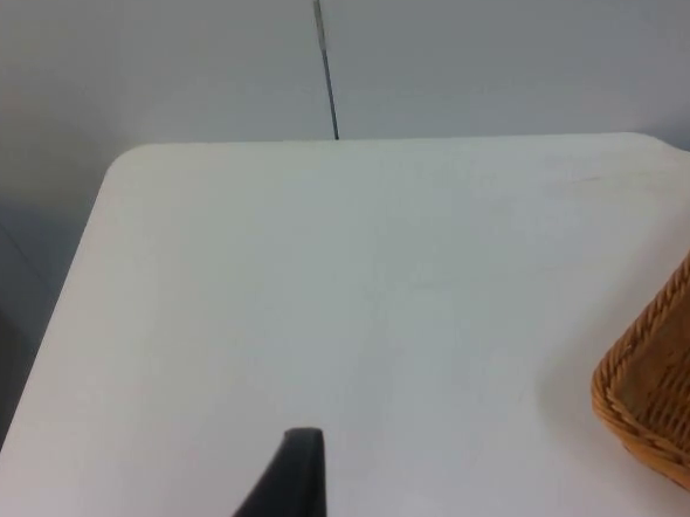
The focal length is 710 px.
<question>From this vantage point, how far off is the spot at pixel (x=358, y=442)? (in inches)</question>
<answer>Approx. 19 in</answer>
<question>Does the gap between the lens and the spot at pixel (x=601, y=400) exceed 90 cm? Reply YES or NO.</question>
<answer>NO</answer>
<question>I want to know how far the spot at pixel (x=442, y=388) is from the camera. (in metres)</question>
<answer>Approx. 0.51 m</answer>
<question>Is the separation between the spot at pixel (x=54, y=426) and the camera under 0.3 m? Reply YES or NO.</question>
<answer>NO</answer>
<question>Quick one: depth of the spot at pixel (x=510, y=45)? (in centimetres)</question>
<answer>Approx. 58 cm</answer>
